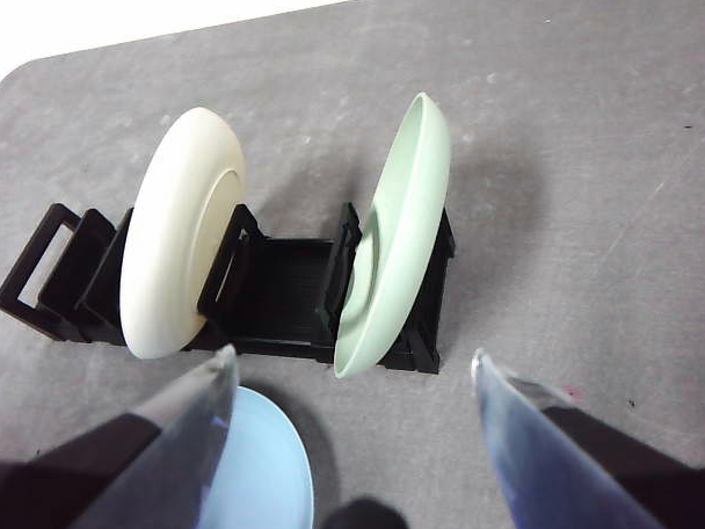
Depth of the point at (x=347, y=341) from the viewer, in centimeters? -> 40.2
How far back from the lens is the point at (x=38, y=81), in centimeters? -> 87.6
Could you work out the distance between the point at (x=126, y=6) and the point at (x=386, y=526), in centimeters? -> 82.2
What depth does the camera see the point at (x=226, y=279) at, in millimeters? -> 459
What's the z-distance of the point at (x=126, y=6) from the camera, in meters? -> 0.811
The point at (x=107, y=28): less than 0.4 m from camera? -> No.
